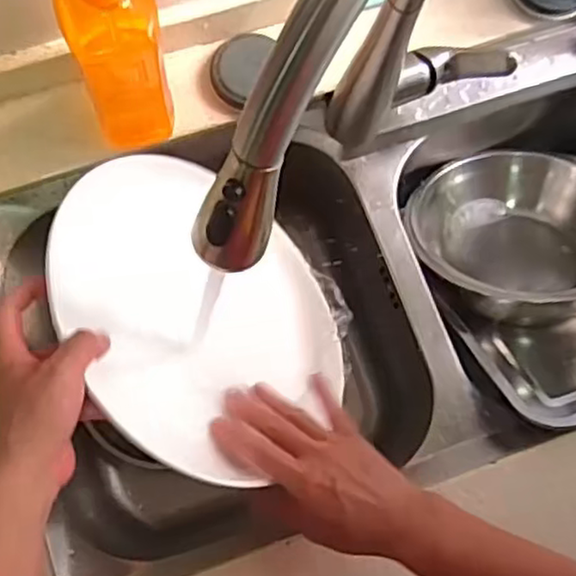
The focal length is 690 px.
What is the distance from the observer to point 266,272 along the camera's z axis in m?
0.690

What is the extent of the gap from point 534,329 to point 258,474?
0.427 m

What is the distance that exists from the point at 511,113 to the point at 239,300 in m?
0.440

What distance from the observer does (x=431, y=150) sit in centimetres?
85.7

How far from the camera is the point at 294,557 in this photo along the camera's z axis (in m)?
0.601

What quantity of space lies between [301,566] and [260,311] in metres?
0.233

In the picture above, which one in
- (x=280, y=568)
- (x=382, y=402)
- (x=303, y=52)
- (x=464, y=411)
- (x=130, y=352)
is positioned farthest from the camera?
(x=382, y=402)

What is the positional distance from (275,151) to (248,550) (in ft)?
1.296

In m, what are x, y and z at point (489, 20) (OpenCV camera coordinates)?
(0.209, -0.280, 0.731)

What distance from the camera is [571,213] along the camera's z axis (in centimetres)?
79.7

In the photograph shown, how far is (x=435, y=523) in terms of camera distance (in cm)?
49.0

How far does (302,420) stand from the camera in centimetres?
56.1

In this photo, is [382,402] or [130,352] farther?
[382,402]

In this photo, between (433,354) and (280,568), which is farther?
(433,354)

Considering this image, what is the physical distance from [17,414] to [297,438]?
8.66 inches

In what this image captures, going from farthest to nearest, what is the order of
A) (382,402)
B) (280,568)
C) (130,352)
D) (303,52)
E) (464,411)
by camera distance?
1. (382,402)
2. (464,411)
3. (280,568)
4. (130,352)
5. (303,52)

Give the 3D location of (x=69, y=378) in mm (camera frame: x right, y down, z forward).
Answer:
(-140, 58, 429)

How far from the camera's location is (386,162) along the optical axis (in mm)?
730

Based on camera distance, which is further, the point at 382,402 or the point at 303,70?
the point at 382,402

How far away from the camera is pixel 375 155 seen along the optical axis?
733 millimetres

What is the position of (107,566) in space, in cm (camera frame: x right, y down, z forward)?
(-16.0, 24.7, 59.7)

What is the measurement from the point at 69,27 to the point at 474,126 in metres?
0.546

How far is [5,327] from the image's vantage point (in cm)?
45.7
